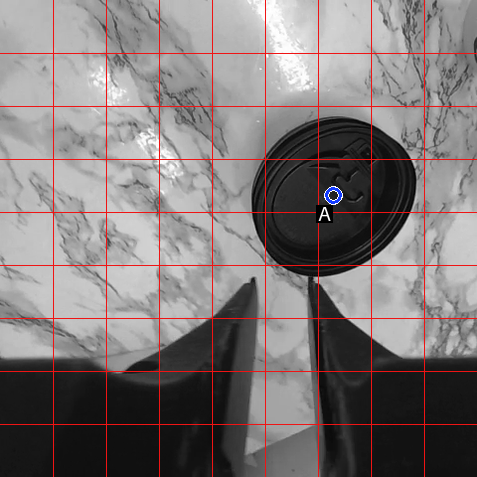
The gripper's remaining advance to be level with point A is 81 millimeters.
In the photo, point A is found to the right of the gripper.
